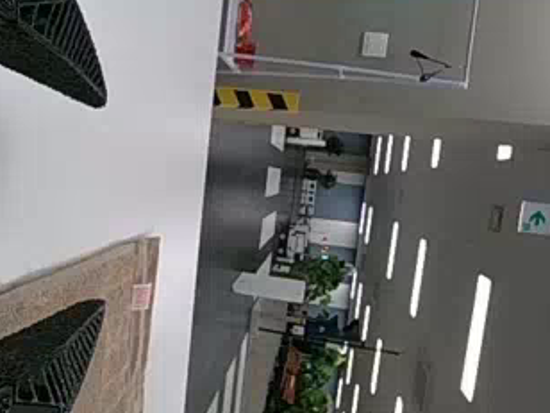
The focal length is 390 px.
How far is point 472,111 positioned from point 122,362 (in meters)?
2.059

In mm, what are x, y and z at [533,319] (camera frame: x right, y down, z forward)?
(1998, 873, 3067)

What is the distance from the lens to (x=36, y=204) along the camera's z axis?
260mm

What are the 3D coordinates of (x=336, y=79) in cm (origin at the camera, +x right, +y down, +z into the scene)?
(32.2, -66.9, 204.3)

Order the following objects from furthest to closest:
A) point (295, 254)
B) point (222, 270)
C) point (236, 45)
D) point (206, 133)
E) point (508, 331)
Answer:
1. point (295, 254)
2. point (222, 270)
3. point (508, 331)
4. point (236, 45)
5. point (206, 133)

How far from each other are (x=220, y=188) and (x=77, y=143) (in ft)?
12.189

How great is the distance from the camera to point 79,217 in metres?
0.307

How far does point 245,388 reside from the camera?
6.713m

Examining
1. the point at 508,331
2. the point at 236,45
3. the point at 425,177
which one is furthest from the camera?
the point at 425,177

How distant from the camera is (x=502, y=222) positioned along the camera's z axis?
12.349 ft

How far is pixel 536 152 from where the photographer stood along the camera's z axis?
3310mm

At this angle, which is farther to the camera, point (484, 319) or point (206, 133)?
point (484, 319)

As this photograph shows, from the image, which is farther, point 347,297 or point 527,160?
point 347,297

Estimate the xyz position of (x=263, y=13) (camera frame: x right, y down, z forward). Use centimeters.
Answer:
(-6.5, -105.3, 208.8)

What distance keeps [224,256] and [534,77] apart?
337.3cm

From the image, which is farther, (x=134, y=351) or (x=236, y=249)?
(x=236, y=249)

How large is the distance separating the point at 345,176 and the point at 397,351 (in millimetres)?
7485

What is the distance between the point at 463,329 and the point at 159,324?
4672mm

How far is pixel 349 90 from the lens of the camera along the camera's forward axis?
2.050 metres

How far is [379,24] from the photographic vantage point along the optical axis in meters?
2.016

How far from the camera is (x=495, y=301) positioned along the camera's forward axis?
371.0cm

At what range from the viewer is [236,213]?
15.896ft

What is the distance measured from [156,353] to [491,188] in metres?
4.351
